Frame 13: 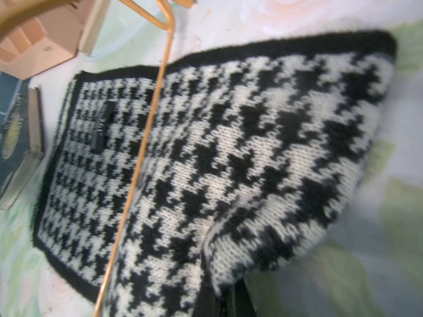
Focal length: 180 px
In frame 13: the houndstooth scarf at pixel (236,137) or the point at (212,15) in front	the houndstooth scarf at pixel (236,137)
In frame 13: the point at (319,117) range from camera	93 mm
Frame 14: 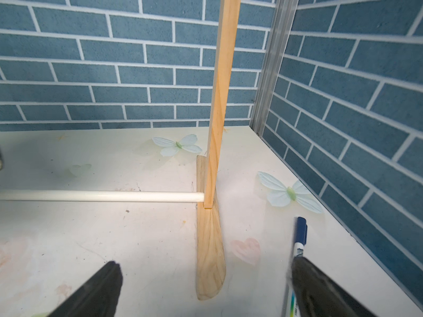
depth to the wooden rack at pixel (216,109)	178 mm
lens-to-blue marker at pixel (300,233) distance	244 mm
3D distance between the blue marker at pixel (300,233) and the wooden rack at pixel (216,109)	192 mm
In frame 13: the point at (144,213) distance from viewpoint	130 mm
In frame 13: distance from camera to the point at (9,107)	507 mm
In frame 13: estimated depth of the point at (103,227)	166 mm
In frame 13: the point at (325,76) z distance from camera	100 mm
